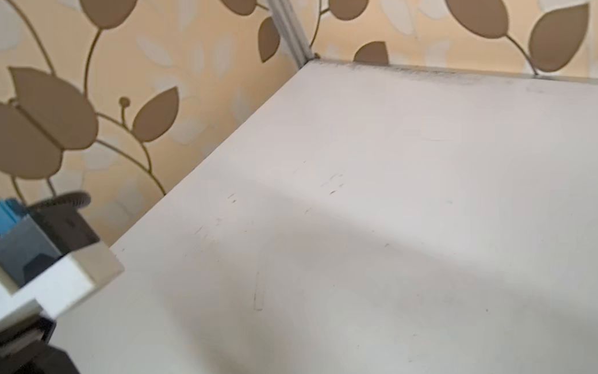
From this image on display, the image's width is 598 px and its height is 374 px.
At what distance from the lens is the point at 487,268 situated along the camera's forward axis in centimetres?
34.9

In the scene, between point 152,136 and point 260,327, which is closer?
point 260,327

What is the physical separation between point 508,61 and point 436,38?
0.410ft

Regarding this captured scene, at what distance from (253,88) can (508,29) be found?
52.6 centimetres

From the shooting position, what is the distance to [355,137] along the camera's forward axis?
593 millimetres

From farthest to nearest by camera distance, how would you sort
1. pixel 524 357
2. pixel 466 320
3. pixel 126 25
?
pixel 126 25 > pixel 466 320 > pixel 524 357

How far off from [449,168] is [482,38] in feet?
0.76

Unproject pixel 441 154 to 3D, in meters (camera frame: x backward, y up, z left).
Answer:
(-0.482, 0.040, -0.189)

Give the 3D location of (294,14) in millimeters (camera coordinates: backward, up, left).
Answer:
(-849, 343, 2)

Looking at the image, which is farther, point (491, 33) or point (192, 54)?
point (192, 54)

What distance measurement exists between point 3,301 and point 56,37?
21.82 inches

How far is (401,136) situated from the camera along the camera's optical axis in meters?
0.54

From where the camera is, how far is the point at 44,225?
20.6 centimetres

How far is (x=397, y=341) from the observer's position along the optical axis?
345 mm

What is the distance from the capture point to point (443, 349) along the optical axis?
1.046ft

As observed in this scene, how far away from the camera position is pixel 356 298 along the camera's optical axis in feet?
1.30

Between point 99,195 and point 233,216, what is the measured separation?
282 millimetres

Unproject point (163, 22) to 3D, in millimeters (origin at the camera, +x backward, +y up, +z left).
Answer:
(-734, 267, 228)

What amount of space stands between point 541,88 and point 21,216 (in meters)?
0.55

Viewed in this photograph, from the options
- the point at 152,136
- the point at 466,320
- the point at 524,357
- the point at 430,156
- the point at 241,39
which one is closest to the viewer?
the point at 524,357

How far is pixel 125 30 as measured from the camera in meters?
0.70

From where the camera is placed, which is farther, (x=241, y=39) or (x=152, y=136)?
(x=241, y=39)

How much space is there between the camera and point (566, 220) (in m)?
0.34
